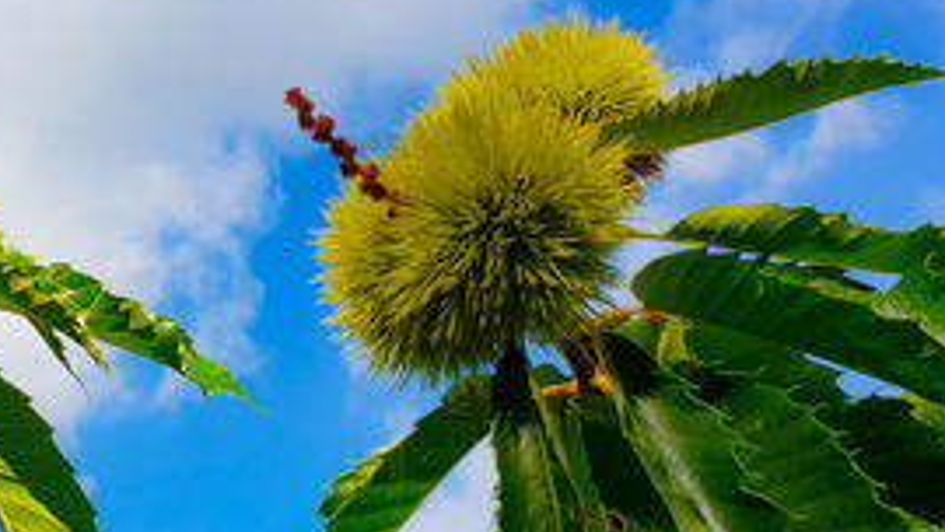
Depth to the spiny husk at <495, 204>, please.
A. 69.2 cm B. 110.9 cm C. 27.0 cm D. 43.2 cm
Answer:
D. 43.2 cm
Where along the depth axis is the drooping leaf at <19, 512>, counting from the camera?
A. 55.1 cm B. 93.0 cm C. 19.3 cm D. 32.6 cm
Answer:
A. 55.1 cm
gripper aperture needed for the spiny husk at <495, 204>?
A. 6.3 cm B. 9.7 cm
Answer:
A. 6.3 cm
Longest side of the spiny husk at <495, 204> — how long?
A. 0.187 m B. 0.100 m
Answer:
B. 0.100 m
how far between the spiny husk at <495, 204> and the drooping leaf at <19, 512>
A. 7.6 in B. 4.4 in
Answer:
A. 7.6 in
